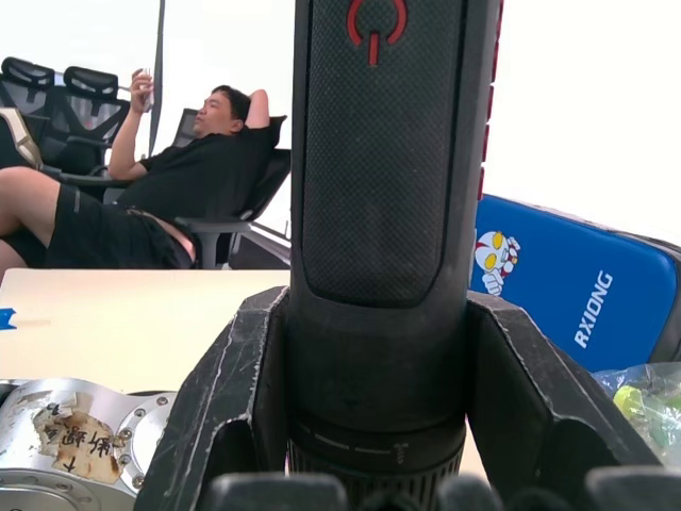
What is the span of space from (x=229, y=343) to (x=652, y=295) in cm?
52.4

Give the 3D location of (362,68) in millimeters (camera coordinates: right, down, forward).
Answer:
(3, -26, 61)

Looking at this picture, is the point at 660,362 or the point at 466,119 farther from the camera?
the point at 660,362

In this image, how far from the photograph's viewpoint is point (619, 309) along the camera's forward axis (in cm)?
47.9

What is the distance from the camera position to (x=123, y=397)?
0.647 feet

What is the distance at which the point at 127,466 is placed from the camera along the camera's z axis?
172 millimetres

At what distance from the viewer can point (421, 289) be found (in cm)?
6.7

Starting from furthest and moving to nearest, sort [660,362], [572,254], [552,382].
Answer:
[572,254]
[660,362]
[552,382]

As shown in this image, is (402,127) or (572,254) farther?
(572,254)

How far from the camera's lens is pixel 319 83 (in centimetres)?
6.3

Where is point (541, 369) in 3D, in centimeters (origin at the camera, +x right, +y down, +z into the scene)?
(2.9, 1.7, 6.1)

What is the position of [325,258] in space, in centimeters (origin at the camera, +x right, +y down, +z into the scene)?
(-0.3, 0.1, 6.8)

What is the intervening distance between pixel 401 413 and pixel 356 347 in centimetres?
1.5

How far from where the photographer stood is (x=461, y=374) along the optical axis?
3.07 inches

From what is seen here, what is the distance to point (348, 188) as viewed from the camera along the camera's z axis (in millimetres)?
64

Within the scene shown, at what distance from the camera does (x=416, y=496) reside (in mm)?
77

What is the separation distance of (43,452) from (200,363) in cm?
15.0

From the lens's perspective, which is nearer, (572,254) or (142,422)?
(142,422)

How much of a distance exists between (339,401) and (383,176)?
1.56 inches

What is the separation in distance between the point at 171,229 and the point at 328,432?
1.33 meters

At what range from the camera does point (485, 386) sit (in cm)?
7.3

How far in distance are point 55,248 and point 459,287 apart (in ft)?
4.31

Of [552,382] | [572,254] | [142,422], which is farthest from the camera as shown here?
[572,254]
